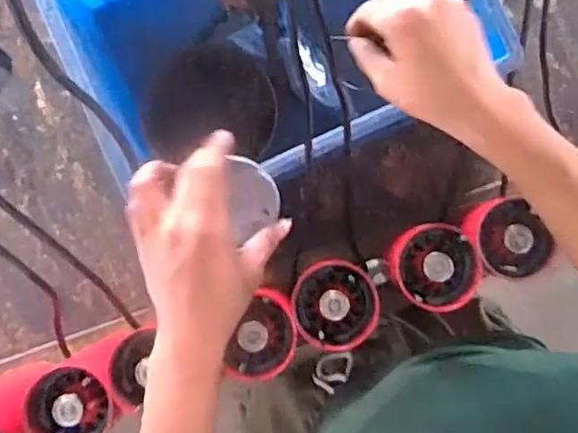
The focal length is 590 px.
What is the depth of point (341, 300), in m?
0.53
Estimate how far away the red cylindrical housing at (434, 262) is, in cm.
54.7
